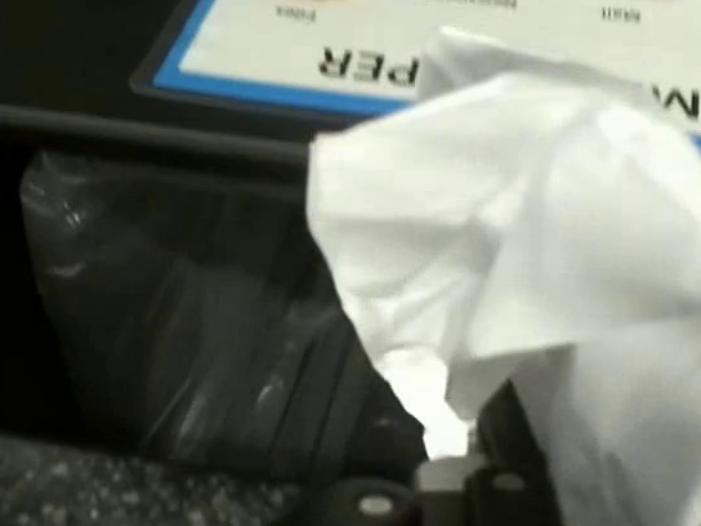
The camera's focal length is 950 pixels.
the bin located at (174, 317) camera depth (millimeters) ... 593
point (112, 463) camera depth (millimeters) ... 234
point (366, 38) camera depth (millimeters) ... 395
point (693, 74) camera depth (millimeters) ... 381
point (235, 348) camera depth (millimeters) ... 664
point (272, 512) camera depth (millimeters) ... 227
